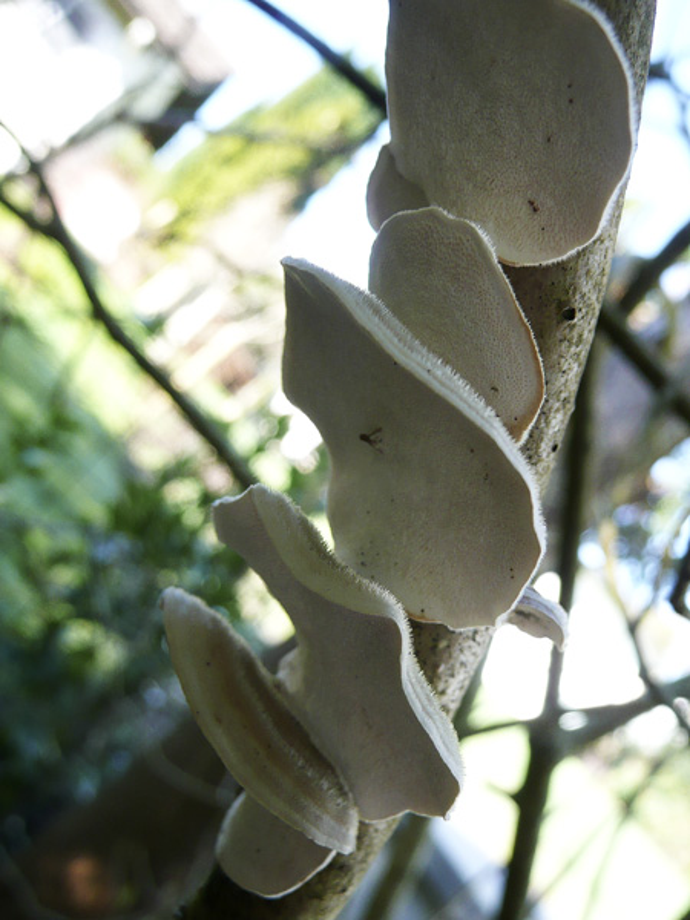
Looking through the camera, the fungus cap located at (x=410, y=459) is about 0.138 m away.
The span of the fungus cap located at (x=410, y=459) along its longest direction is 0.050 m.
